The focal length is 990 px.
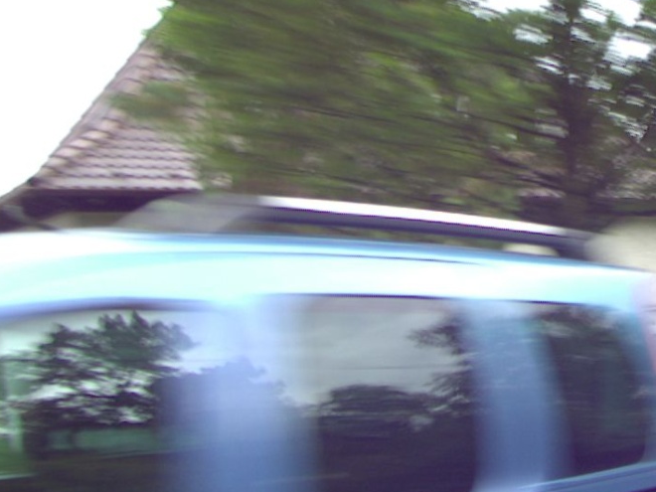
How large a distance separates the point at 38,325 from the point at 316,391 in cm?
63

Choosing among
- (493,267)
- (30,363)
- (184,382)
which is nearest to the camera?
(30,363)

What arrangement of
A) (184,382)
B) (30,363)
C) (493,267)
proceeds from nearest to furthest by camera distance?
(30,363), (184,382), (493,267)

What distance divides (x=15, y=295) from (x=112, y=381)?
256 millimetres

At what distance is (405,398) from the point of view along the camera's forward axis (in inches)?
105

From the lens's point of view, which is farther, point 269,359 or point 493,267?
point 493,267

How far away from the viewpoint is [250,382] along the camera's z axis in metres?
2.29

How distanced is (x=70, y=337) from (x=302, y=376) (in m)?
0.53

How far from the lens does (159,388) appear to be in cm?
220

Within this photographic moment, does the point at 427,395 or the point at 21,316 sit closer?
the point at 21,316

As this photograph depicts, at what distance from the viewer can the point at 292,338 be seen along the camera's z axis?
8.03 feet

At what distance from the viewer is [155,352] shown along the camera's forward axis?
7.28ft

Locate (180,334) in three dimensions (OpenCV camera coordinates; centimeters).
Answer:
(-33, 20, 229)

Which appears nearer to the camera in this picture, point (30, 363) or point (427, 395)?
point (30, 363)

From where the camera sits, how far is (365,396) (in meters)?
2.48

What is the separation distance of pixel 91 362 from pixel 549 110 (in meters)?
4.98

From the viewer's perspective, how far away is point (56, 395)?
2.17m

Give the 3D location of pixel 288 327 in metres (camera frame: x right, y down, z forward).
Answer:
(-0.09, 0.19, 2.35)

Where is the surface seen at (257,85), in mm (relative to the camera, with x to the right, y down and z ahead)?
(-347, -806, 5406)

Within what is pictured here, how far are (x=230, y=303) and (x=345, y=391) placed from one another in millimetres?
345

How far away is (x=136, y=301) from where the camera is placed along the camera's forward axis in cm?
224

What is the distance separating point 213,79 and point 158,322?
3317 mm

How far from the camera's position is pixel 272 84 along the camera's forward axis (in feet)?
18.1
